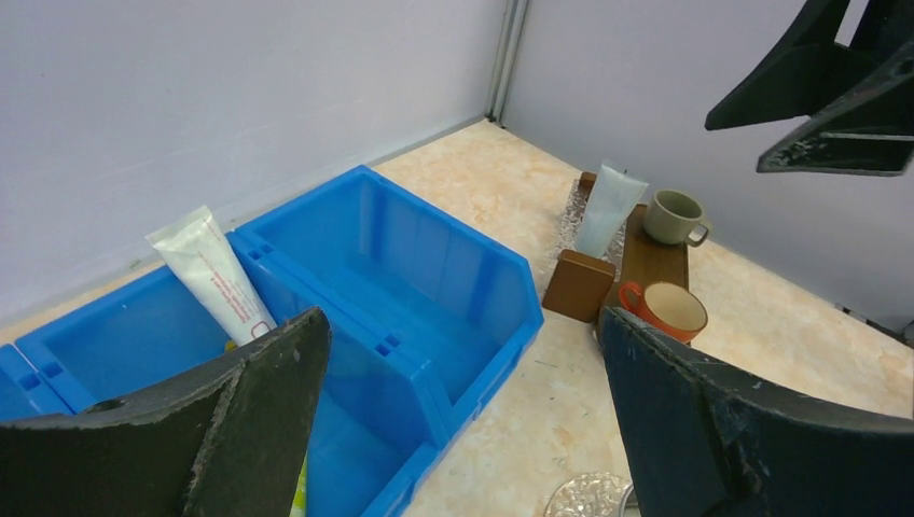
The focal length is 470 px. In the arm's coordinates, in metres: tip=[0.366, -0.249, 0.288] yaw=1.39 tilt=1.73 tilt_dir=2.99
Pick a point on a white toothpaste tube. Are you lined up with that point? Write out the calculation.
White toothpaste tube: pixel (216, 280)
Spot straight below the gripper: below the picture
Offset right in the picture ~ -0.172 m
Offset up in the picture ~ 0.156 m
Picture right, in the arm's axes = (cos(yaw), sin(yaw)) = (cos(1.39), sin(1.39)) = (0.180, 0.984)
Picture up, in the arm's axes = (-sin(yaw), cos(yaw)) = (-0.984, 0.180)
Move = offset right * picture right + offset up * picture up = -0.172 * (0.180, 0.984) + 0.156 * (-0.984, 0.180) = (-0.184, -0.141) m
Goal = tip + move = (0.366, -0.249) + (-0.184, -0.141) = (0.182, -0.390) m
Distance to move = sqrt((-0.184)**2 + (-0.141)**2) = 0.232 m
Lined up (within 0.02 m)? 0.232 >= 0.02, so no
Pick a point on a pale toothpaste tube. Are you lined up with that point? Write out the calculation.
Pale toothpaste tube: pixel (611, 210)
Spot straight below the gripper: below the picture
Offset right in the picture ~ 0.165 m
Offset up in the picture ~ 0.287 m
Picture right, in the arm's axes = (cos(yaw), sin(yaw)) = (cos(1.39), sin(1.39)) = (0.180, 0.984)
Picture up, in the arm's axes = (-sin(yaw), cos(yaw)) = (-0.984, 0.180)
Move = offset right * picture right + offset up * picture up = 0.165 * (0.180, 0.984) + 0.287 * (-0.984, 0.180) = (-0.253, 0.214) m
Goal = tip + move = (0.366, -0.249) + (-0.253, 0.214) = (0.113, -0.035) m
Distance to move = sqrt((-0.253)**2 + 0.214**2) = 0.331 m
Lined up (within 0.02 m)? 0.331 >= 0.02, so no
